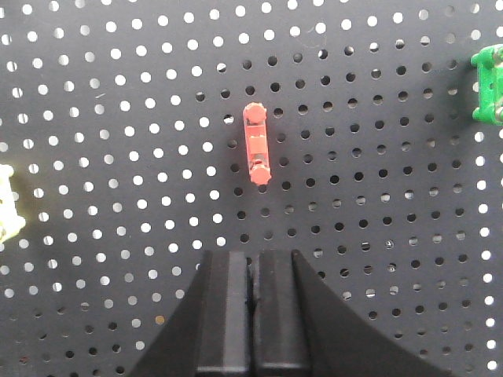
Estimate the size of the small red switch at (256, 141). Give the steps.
True size ≈ 4.9 cm
Opposite edges: (253, 102), (260, 184)
Apparent size = √((260 − 253)² + (184 − 102)²) = 82 px
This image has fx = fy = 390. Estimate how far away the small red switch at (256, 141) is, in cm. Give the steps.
Distance from the camera = focal length × true size / apparent size = 390 × 4.9 / 82 = 23.3 cm
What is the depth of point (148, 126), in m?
0.254
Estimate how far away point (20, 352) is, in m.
0.273
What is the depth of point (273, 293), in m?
0.094
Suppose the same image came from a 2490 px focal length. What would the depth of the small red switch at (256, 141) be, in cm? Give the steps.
Distance from the camera = focal length × true size / apparent size = 2490 × 4.9 / 82 = 148.8 cm
